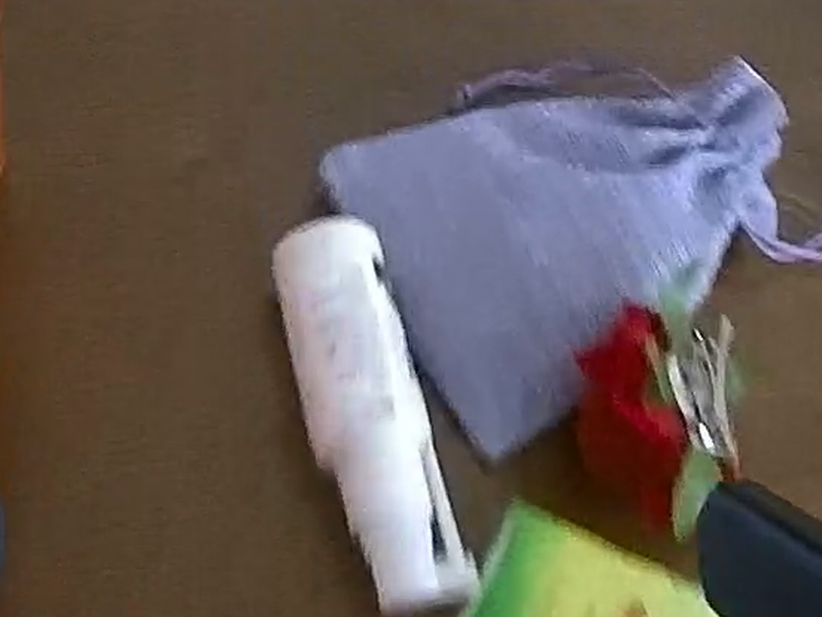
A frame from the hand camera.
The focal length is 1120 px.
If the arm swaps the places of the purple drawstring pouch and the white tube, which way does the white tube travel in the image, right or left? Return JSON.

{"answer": "right"}

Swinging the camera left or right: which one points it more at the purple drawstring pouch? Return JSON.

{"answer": "right"}

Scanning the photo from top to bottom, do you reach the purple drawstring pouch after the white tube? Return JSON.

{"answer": "no"}

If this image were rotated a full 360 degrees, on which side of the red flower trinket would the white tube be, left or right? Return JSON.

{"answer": "left"}

